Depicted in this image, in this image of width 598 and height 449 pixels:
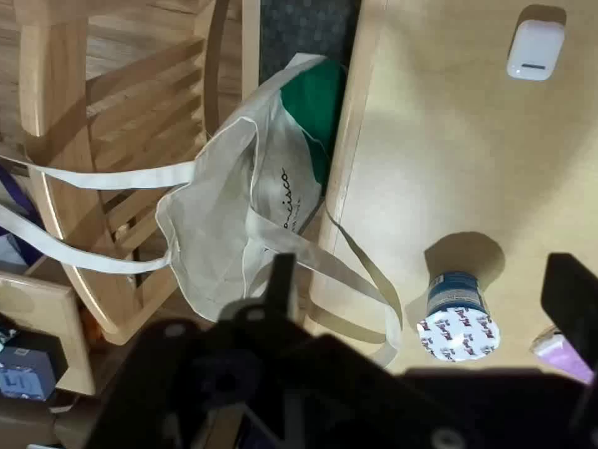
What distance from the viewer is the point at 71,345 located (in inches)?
58.64

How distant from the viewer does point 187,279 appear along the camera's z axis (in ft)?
2.324

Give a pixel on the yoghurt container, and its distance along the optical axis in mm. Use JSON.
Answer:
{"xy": [459, 318], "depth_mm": 533}

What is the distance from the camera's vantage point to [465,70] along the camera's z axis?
0.448 m

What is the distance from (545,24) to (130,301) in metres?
0.599

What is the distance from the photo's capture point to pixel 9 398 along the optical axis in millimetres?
1923

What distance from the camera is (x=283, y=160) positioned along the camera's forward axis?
1.999ft

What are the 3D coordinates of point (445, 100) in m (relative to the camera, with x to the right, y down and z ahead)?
(0.154, -0.130, 0.469)

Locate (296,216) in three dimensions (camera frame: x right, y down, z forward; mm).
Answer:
(-2, -12, 662)

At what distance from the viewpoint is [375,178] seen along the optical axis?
21.26 inches

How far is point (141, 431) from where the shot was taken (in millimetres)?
81

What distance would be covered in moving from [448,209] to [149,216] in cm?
40.3

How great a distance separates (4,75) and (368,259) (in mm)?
1482

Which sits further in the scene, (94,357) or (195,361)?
(94,357)

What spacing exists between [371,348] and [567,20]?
51.7 cm

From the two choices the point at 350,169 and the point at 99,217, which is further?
the point at 99,217

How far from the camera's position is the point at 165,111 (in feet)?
2.172

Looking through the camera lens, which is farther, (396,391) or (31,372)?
(31,372)
